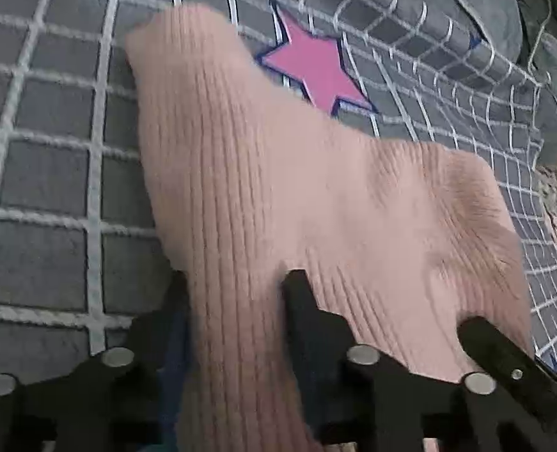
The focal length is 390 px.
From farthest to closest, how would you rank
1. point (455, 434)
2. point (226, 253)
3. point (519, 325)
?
point (519, 325), point (226, 253), point (455, 434)

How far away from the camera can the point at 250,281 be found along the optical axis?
0.390 feet

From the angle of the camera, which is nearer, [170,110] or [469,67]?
[170,110]

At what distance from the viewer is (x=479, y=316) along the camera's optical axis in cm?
17.8

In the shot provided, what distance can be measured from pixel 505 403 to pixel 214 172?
0.370ft

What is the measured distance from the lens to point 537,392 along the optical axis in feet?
0.452

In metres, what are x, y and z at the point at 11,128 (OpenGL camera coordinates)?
(-0.113, 0.039, -0.135)

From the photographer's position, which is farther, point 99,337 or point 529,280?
point 529,280

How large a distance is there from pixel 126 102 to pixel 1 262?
0.100 meters

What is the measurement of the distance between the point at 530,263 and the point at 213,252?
0.399 m

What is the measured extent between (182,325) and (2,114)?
0.403 ft

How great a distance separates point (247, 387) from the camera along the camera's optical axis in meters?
0.105

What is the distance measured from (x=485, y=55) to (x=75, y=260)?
1.590 feet

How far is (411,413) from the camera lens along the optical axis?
6.8 cm

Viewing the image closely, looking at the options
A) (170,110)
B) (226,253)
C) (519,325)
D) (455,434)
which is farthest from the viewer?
(519,325)

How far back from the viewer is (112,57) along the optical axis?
0.182 meters

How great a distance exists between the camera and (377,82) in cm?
34.2

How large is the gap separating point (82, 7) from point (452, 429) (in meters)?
0.258

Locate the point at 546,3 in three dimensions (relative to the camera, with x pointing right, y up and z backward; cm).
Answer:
(45.4, 33.9, -45.5)

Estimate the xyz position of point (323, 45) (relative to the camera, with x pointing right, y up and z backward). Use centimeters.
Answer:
(4.2, 15.4, -31.1)

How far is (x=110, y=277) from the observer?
0.137 metres

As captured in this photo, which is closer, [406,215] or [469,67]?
[406,215]

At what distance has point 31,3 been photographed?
0.544 feet
